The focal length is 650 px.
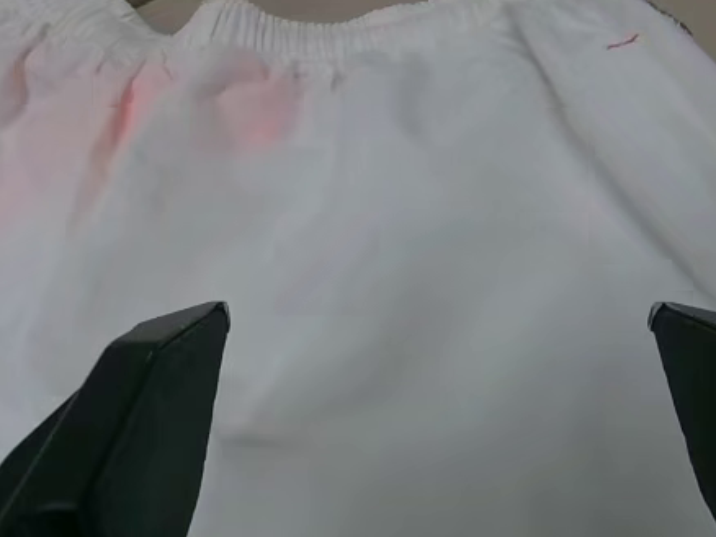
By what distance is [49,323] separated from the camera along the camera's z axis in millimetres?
199

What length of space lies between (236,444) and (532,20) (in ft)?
0.55

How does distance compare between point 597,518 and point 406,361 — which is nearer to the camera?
point 597,518

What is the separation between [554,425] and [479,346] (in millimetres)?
28

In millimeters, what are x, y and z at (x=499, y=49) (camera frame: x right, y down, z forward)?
(47, -74, 217)

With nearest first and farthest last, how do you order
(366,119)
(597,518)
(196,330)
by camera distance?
(196,330)
(597,518)
(366,119)

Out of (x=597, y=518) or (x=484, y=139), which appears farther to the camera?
(x=484, y=139)

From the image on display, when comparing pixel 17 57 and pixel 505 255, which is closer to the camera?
pixel 505 255

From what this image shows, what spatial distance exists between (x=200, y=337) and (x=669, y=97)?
16.2 cm

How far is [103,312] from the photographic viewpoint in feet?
0.64

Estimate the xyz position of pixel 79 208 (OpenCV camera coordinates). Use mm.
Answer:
(-94, -20, 221)

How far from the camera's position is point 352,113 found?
216mm

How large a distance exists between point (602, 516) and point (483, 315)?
0.191ft

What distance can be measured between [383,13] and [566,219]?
11.4 cm

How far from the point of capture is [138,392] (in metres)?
0.07

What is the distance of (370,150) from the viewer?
20.5cm

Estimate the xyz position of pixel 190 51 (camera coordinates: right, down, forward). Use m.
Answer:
(-0.063, -0.083, 0.250)

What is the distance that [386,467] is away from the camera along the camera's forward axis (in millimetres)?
153

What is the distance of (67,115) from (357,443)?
172 millimetres

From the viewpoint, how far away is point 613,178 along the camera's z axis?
183 millimetres

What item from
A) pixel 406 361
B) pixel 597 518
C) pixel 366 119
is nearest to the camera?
pixel 597 518

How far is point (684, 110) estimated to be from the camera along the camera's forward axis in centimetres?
18.6

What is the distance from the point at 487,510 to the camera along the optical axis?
14.2 cm
